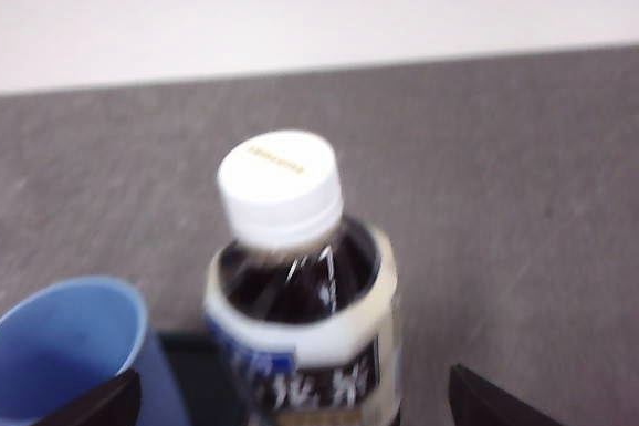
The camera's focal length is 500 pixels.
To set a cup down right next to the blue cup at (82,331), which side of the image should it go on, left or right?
Left.
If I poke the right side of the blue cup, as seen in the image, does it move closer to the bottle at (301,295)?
No.
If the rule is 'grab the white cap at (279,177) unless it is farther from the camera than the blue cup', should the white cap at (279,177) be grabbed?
Yes.
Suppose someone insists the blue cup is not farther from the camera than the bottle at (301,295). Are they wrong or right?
Wrong.
